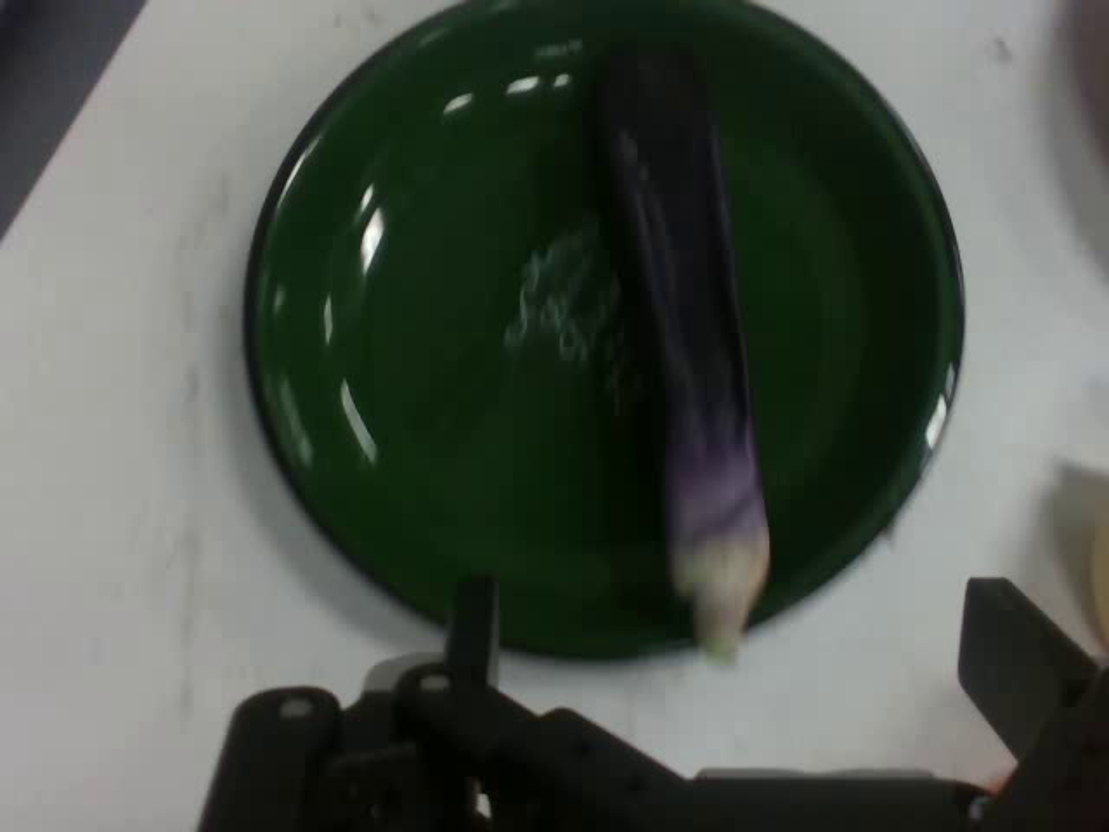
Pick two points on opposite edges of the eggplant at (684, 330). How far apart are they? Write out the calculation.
Actual size ≈ 19.4 cm
Opposite edges: (645, 52), (731, 656)
Size in the image = sqrt((731 - 645)^2 + (656 - 52)^2) = 610 px
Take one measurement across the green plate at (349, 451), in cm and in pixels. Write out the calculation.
Actual size ≈ 22.3 cm
Opposite edges: (245, 330), (962, 330)
Size in the image = 962 - 245 = 717 px
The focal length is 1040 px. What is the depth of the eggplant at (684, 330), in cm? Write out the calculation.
Distance from the camera = focal length * actual size / size in the image = 1040 * 19.4 / 610 = 33.1 cm
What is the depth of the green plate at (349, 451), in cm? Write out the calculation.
Distance from the camera = focal length * actual size / size in the image = 1040 * 22.3 / 717 = 32.3 cm
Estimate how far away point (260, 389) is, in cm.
32.6
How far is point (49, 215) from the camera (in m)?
0.37
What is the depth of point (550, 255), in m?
0.36
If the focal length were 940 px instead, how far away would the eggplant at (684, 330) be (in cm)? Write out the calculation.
Distance from the camera = focal length * actual size / size in the image = 940 * 19.4 / 610 = 29.9 cm
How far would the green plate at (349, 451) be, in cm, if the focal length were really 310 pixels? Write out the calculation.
Distance from the camera = focal length * actual size / size in the image = 310 * 22.3 / 717 = 9.6 cm
